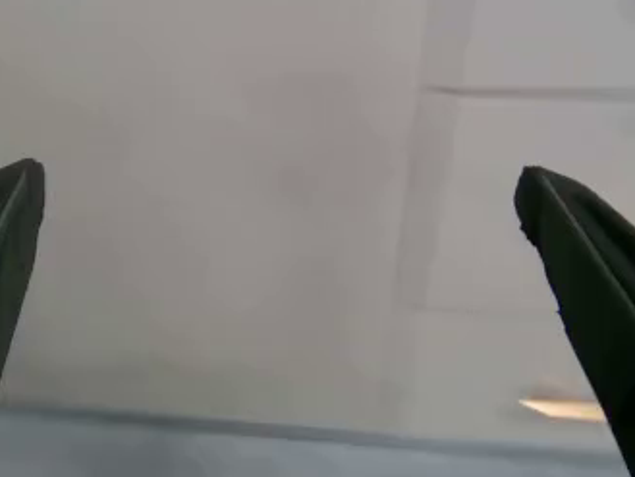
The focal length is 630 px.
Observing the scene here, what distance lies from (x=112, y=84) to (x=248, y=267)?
23.8 cm

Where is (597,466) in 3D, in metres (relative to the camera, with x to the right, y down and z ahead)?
(0.332, 0.272, 0.826)

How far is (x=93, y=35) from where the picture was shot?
443 mm

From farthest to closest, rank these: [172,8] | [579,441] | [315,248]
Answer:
[579,441], [315,248], [172,8]

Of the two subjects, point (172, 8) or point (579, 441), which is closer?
point (172, 8)

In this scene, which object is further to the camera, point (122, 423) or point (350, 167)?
point (122, 423)

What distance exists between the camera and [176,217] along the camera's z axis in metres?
0.584

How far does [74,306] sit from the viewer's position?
67.3 cm

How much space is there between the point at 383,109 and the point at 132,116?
0.664 ft

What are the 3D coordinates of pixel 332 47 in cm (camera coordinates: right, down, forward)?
(1.1, -14.1, 46.3)

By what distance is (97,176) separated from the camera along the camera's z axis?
548mm

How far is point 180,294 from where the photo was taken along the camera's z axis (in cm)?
66.1

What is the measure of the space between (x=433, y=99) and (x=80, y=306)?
430 millimetres

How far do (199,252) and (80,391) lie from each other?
333 mm

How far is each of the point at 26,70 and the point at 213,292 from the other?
0.300 m

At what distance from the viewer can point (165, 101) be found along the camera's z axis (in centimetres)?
49.0

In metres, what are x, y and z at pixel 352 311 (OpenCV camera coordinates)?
(0.035, 0.077, 0.694)

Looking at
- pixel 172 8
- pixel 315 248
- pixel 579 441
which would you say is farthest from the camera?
pixel 579 441

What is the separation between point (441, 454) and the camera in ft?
2.721

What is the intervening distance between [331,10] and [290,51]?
0.043m

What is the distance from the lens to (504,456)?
2.725 feet

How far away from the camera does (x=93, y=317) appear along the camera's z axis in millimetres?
692
